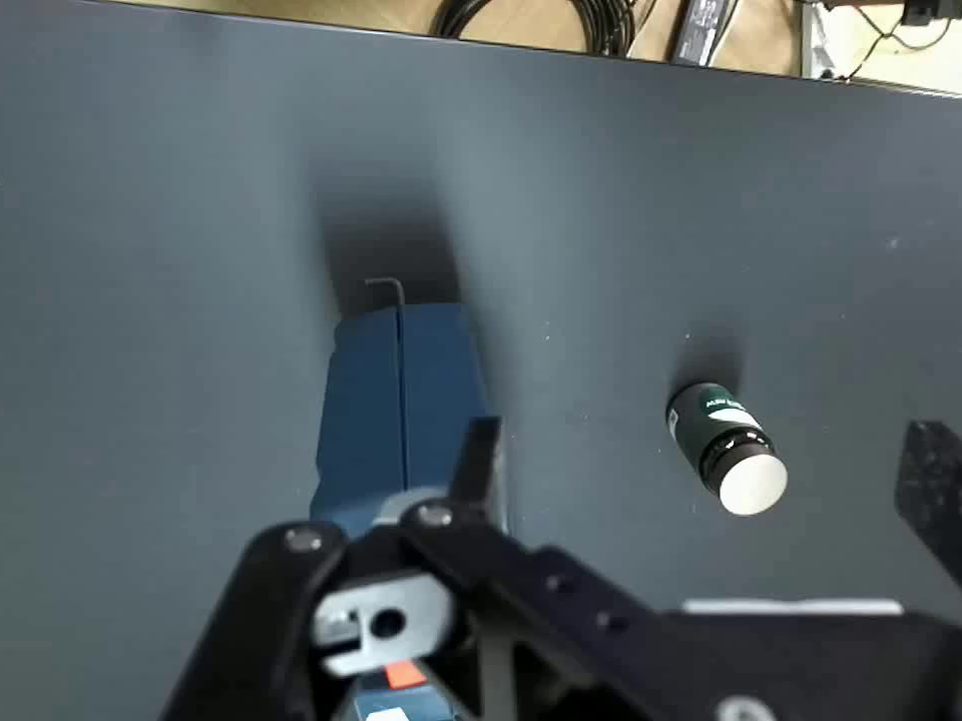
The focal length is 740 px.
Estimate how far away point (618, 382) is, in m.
0.63
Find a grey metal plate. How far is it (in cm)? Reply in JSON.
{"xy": [937, 261], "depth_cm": 64.8}
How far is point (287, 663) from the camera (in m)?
0.08
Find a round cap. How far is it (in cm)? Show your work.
Location: (754, 482)
Edges: (721, 502), (784, 467)
Apparent size = √((784 − 721)² + (502 − 467)²) = 72 px
Physical size ≈ 5.5 cm
Distance = focal length × physical size ÷ apparent size = 740 × 5.5 ÷ 72 = 56.5 cm
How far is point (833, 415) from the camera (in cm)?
70.2
